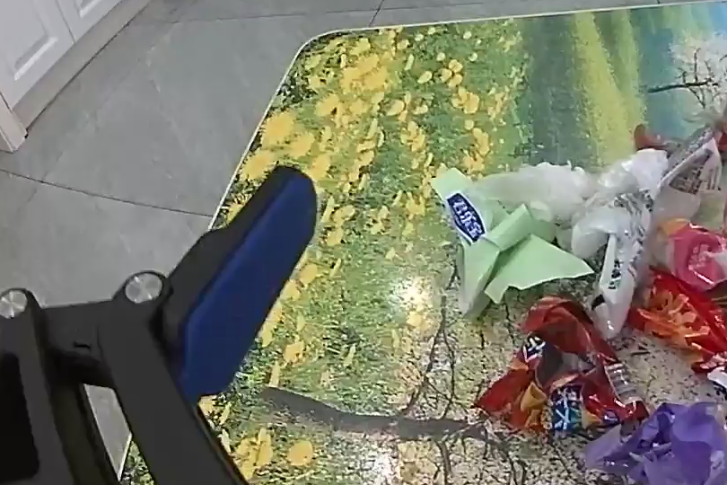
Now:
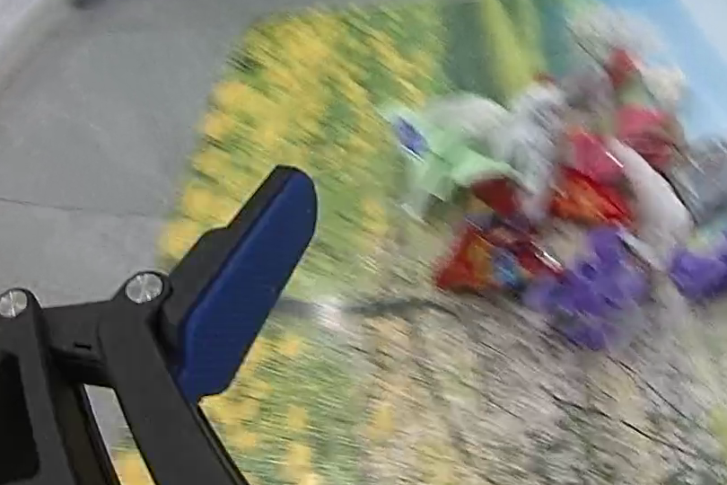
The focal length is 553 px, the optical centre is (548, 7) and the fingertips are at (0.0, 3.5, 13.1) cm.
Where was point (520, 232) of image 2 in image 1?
[588, 359]
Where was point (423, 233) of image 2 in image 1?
[471, 337]
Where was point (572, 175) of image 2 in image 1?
[664, 280]
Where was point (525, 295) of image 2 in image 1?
[584, 448]
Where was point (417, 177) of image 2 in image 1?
[468, 265]
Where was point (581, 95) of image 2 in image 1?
[682, 171]
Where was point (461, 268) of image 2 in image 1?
[509, 404]
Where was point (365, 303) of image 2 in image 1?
[394, 418]
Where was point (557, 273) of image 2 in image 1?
[630, 417]
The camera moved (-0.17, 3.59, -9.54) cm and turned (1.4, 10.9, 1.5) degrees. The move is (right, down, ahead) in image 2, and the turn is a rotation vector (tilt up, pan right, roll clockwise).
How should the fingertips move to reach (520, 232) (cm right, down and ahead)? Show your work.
In image 1: (588, 359)
Lens distortion: too large to triangulate
Depth ≈ 29.9 cm
Right of the camera ≈ -1.6 cm
Down from the camera ≈ 12.9 cm
From the fingertips = (right, down, depth) - fingertips = (-1.6, 12.9, 29.9) - (0.0, 3.5, 13.1) = (-1.6, 9.4, 16.8) cm
Between the fingers? no
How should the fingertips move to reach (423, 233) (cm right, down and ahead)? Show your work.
In image 1: (471, 337)
Lens distortion: too large to triangulate
Depth ≈ 33.7 cm
Right of the camera ≈ -8.3 cm
Down from the camera ≈ 14.9 cm
From the fingertips = (right, down, depth) - fingertips = (-8.3, 14.9, 33.7) - (0.0, 3.5, 13.1) = (-8.3, 11.4, 20.6) cm
Between the fingers? no
